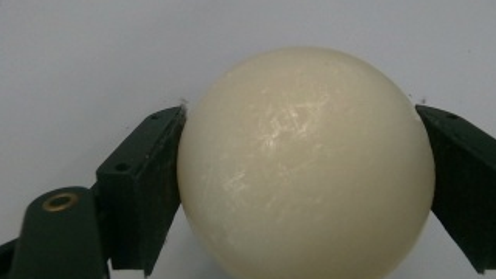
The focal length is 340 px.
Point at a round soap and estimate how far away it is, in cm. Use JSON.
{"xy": [306, 165], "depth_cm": 7.2}
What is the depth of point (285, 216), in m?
0.070
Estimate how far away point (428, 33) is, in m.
0.176
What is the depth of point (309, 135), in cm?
7.3
